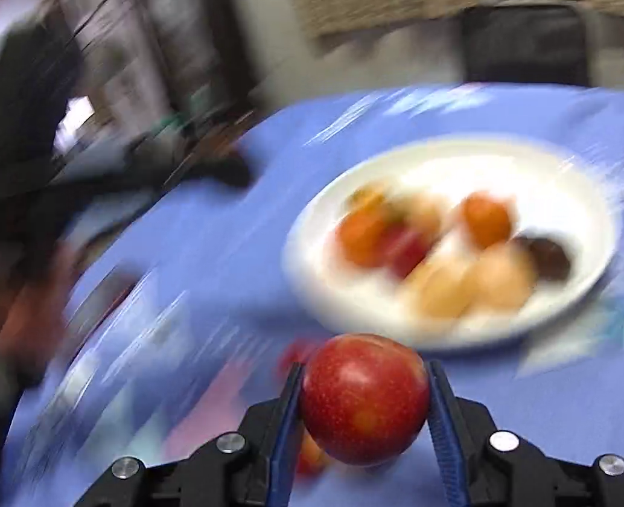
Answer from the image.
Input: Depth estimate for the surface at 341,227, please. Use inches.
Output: Maybe 10.9 inches.
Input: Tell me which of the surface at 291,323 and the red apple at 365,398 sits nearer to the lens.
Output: The red apple at 365,398 is closest.
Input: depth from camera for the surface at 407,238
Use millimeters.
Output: Roughly 239 millimeters.
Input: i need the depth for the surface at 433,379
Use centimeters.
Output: The camera is 10.5 centimeters from the surface at 433,379.
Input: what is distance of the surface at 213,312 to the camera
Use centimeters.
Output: 32.2 centimeters, roughly.
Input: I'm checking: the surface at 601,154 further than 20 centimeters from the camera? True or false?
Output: true
